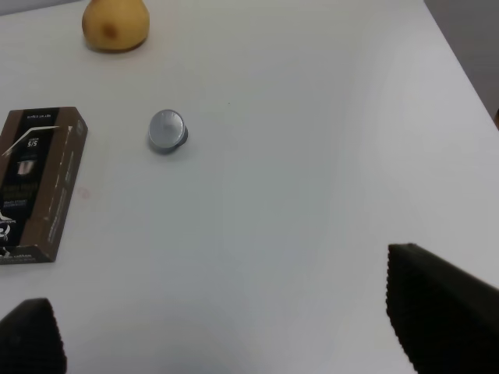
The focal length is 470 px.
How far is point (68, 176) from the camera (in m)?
0.413
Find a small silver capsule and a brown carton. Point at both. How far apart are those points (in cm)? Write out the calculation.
Small silver capsule: at (168, 129), depth: about 42.3 cm
Brown carton: at (35, 183), depth: about 39.0 cm
Difference in the image plane: about 11.2 cm
Depth difference = 42.3 - 39.0 = 3.3 cm
Distance = sqrt(difference in the image plane^2 + depth difference^2) = sqrt(11.2^2 + 3.3^2) = 11.7 cm
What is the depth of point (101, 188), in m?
0.420
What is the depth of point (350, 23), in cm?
55.0
